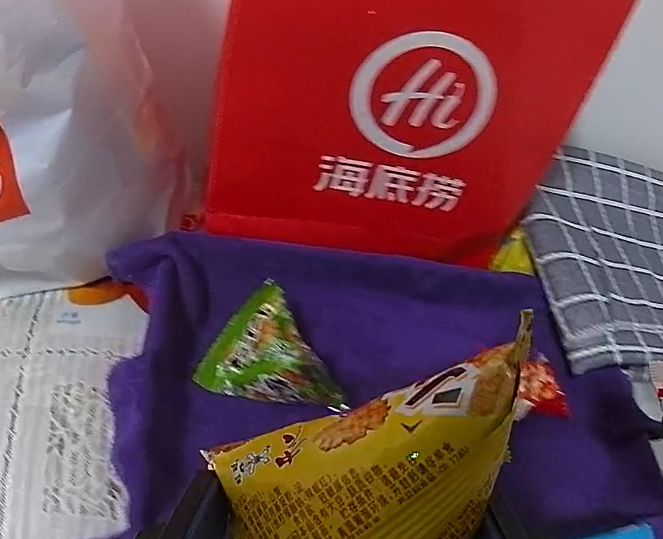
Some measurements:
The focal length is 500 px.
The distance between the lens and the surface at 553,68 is 26.6 cm.
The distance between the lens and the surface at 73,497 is 20.7 cm.
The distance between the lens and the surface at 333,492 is 8.5 cm.
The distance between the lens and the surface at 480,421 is 8.4 cm.
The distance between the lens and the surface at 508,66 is 26.2 cm.
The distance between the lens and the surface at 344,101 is 27.0 cm.
